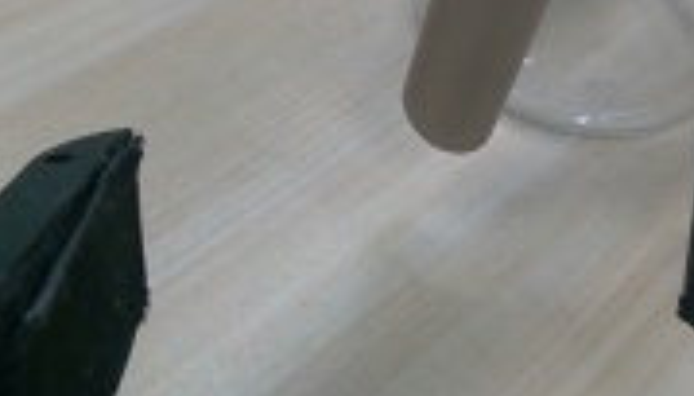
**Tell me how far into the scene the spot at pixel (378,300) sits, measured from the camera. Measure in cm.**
15.7

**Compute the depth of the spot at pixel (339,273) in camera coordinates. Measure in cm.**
15.9

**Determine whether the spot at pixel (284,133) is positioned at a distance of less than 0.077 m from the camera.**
No

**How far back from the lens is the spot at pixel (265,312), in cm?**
15.3

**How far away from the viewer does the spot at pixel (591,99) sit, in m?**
0.174

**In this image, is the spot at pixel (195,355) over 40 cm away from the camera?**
No

